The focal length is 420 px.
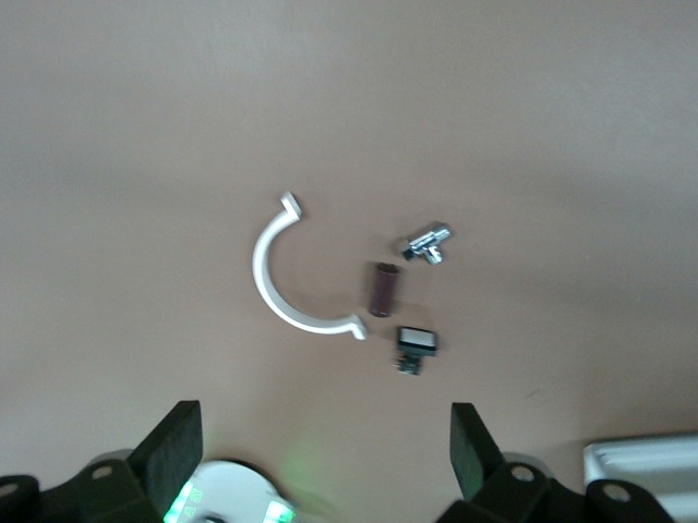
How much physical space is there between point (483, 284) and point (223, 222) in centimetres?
32.9

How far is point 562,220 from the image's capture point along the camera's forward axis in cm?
47.6

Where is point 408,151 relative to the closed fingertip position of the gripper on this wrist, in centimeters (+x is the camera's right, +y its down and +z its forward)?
(7.2, -18.8, 30.2)

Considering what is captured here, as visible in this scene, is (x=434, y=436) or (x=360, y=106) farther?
(x=434, y=436)

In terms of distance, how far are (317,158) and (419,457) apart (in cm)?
45.5

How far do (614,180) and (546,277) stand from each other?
0.13 metres

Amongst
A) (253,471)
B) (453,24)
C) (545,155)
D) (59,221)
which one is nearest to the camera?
(453,24)

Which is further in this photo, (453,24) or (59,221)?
(59,221)

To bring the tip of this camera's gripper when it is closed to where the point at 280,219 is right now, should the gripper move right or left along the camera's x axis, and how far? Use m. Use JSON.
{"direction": "left", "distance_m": 0.073}

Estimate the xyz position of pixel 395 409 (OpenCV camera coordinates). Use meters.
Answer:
(0.061, 0.204, 0.600)

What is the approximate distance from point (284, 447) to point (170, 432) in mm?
573

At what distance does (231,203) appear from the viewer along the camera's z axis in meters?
0.51

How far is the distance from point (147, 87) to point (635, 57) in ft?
1.67

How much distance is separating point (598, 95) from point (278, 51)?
0.33 meters

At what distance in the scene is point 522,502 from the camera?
9.4 centimetres

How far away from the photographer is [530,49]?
0.42 metres

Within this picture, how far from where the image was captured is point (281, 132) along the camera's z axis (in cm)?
47.4

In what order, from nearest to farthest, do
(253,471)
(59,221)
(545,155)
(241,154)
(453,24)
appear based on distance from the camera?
(453,24) → (545,155) → (241,154) → (59,221) → (253,471)

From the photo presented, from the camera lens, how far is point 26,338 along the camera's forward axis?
625mm

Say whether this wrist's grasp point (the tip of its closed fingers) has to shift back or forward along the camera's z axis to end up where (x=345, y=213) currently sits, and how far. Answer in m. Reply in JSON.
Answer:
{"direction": "forward", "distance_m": 0.337}

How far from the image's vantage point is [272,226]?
498 mm

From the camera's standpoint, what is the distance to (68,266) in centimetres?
57.1

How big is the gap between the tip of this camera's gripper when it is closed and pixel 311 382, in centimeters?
44.9

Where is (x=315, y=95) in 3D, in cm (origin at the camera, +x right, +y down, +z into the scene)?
(-4.0, -18.5, 45.5)

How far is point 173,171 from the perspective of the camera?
0.51 metres

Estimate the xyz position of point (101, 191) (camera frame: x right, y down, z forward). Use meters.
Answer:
(-0.313, -0.094, 0.524)
